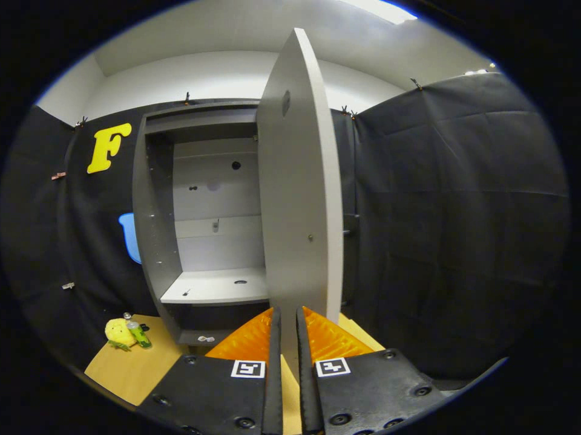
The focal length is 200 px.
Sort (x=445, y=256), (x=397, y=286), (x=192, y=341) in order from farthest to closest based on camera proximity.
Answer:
(x=397, y=286) > (x=445, y=256) > (x=192, y=341)

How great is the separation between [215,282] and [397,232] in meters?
0.79

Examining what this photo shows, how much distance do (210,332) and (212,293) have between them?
7.11 inches

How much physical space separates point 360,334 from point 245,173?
853 mm

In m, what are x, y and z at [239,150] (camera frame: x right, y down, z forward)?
(-0.203, -0.313, 0.746)

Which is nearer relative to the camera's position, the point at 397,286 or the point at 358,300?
the point at 397,286

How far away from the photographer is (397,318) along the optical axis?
2.488ft

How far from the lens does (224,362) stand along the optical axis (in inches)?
2.19

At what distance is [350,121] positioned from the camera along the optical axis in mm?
965

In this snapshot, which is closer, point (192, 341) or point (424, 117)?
point (192, 341)

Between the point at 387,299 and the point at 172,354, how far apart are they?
3.309 feet

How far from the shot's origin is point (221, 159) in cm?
73.1

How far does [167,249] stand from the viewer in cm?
57.2

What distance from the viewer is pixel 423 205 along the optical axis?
68.3cm

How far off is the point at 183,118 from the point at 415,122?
34.54 inches

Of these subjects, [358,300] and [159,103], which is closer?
[159,103]

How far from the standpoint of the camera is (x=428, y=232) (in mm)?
665

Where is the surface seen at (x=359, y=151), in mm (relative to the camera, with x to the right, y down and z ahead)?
(374, -412, 984)

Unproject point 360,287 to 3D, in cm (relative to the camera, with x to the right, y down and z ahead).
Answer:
(40.2, 45.3, 101.9)

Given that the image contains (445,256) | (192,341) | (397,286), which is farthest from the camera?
(397,286)

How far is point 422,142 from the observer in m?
0.64

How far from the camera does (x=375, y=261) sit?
931 mm

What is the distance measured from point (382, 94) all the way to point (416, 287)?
148.0 cm
